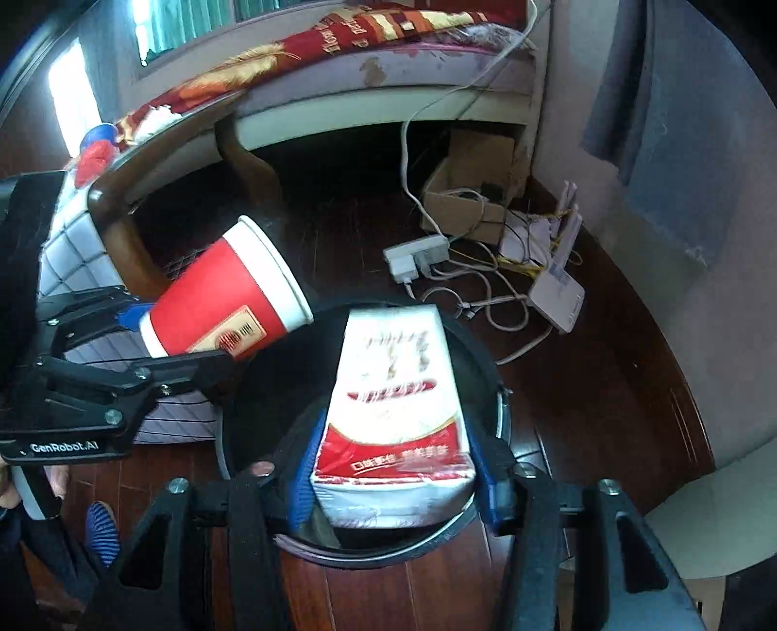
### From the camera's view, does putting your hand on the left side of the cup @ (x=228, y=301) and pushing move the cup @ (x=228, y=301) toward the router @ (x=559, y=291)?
yes

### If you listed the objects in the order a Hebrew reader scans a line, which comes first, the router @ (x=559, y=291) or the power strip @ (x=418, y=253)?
the router

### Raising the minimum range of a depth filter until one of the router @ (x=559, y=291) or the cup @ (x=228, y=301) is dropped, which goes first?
the cup

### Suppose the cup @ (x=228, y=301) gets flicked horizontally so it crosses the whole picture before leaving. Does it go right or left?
right

